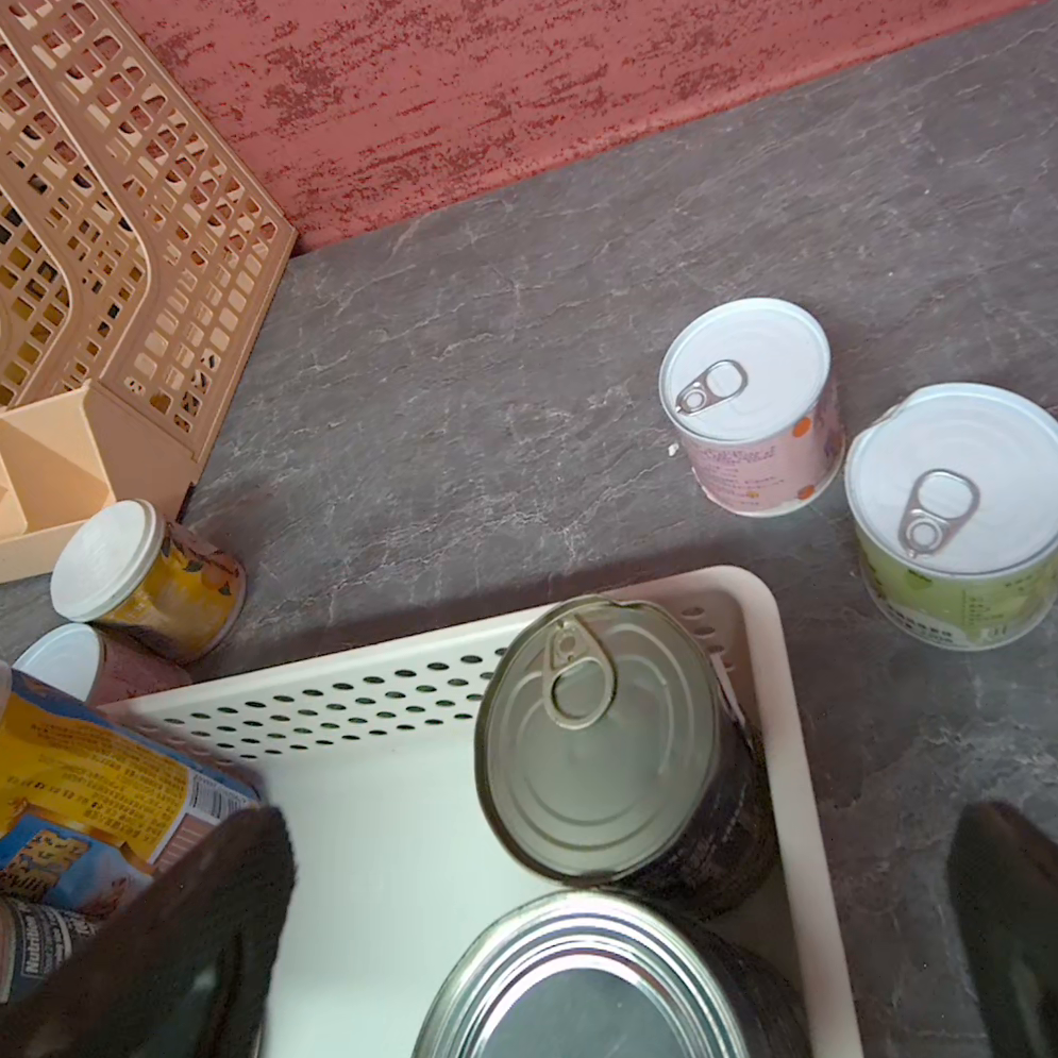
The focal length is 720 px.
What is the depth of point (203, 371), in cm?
54.7
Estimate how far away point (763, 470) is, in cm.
31.1
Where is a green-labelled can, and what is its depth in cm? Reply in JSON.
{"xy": [964, 470], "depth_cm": 25.4}
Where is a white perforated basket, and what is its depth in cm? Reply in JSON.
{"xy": [348, 727], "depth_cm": 32.2}
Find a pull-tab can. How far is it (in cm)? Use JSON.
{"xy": [744, 382], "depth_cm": 31.4}
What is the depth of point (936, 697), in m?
0.275
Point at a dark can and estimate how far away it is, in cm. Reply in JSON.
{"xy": [624, 785], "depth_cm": 19.1}
